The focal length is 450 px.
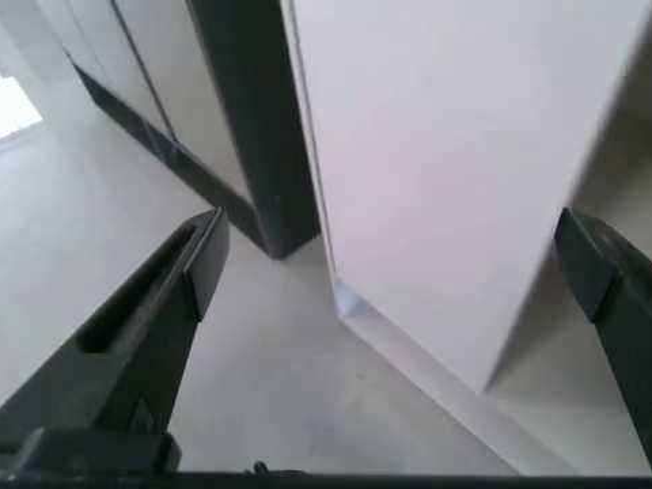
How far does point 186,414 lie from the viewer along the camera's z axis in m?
0.739

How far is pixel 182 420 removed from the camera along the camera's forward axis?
0.730 m

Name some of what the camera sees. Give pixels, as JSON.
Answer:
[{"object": "floor", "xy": [94, 190]}]

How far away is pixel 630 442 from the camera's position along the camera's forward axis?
478 millimetres

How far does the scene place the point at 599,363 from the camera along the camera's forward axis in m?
0.544

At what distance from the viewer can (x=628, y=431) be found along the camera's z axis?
1.595ft

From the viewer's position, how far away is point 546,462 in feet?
1.643
